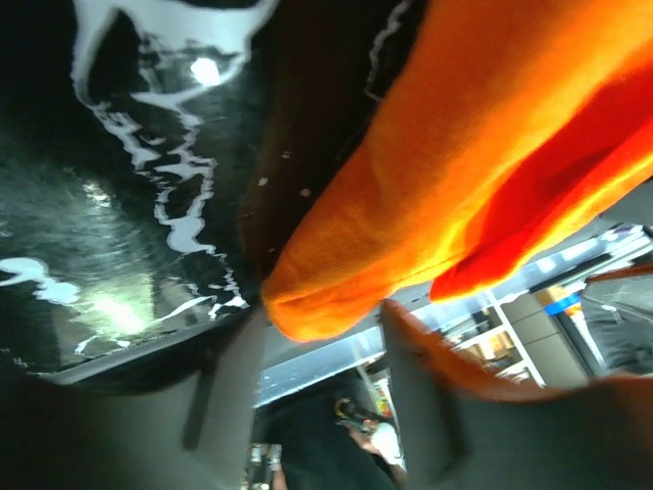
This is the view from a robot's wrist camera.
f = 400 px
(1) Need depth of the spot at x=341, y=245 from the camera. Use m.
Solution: ~0.091 metres
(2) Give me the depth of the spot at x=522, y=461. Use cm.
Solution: ~5.2 centimetres
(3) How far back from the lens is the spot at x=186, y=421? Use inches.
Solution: ~2.5 inches
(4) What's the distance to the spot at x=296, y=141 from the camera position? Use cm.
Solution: ~8.1 centimetres
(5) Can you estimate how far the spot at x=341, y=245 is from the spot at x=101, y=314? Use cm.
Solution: ~7.8 centimetres
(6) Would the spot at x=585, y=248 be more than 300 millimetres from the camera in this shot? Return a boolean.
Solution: true
